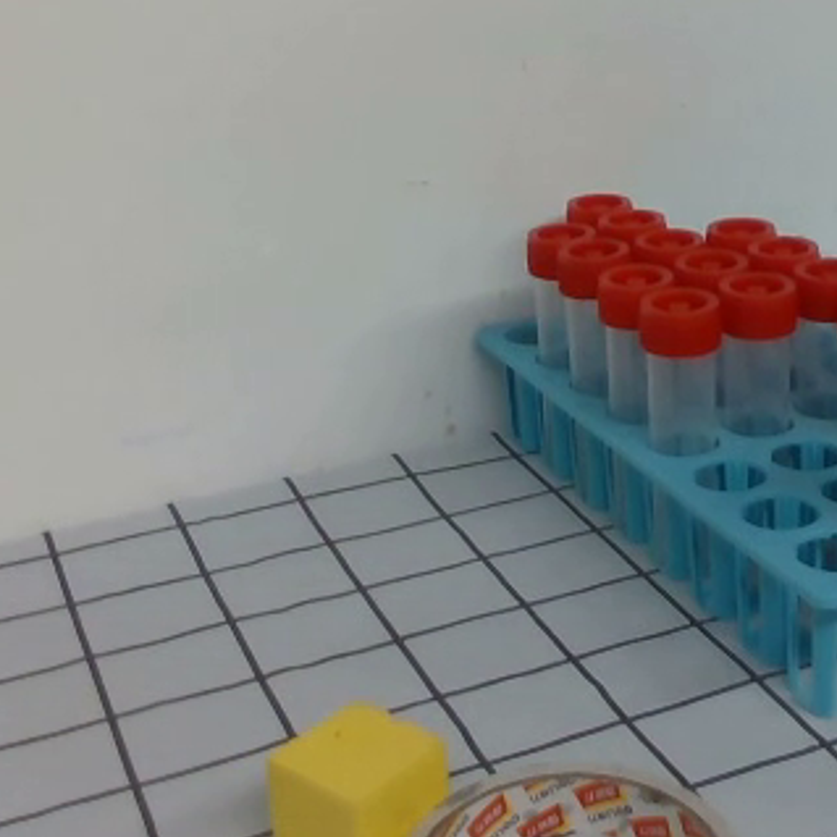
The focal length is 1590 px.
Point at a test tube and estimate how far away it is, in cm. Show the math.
Location: (759, 303)
Edge pixels: (756, 274), (756, 434)
Apparent span = 434 - 274 = 160 px
Physical span ~ 6.0 cm
Depth = focal length * physical span / apparent span = 1590 * 6.0 / 160 = 59.6 cm
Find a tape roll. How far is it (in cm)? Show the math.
Location: (620, 819)
Edge pixels: (426, 819), (720, 819)
Apparent span = 720 - 426 = 294 px
Physical span ~ 7.9 cm
Depth = focal length * physical span / apparent span = 1590 * 7.9 / 294 = 42.7 cm
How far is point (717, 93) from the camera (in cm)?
71.0
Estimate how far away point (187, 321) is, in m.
0.63
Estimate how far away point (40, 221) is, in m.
0.59
